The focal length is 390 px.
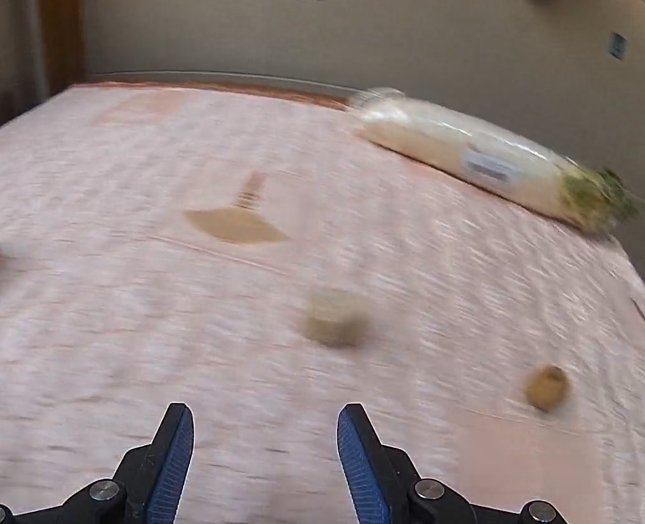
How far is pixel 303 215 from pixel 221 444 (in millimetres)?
184

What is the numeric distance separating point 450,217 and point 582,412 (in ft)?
0.638

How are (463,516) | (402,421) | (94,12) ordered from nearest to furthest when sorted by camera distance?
(463,516), (402,421), (94,12)

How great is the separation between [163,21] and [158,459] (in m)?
0.771

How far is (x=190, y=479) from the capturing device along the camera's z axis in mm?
132

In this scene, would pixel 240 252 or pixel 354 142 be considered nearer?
pixel 240 252

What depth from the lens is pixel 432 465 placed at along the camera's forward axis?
0.155 meters

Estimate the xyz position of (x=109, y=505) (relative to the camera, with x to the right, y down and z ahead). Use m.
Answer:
(-0.041, 0.048, 0.058)

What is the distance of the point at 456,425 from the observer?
174 mm

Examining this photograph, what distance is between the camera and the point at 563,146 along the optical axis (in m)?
0.627

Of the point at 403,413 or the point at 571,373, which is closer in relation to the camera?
the point at 403,413

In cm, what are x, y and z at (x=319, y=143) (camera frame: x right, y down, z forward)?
(0.0, -12.6, 40.6)

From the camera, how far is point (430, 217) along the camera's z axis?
324 mm

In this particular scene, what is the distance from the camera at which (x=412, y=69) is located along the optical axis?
0.612m

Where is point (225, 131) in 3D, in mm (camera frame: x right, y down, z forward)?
(-100, -145, 399)

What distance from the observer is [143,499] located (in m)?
0.063

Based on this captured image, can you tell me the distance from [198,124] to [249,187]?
160 mm

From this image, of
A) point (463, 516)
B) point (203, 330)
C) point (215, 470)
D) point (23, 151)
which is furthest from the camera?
point (23, 151)

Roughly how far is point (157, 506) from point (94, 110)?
1.729ft

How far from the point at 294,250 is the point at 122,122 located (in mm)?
309

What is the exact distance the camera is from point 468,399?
188 millimetres

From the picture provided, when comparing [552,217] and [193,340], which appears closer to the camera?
[193,340]

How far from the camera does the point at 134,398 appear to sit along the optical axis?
0.506 ft
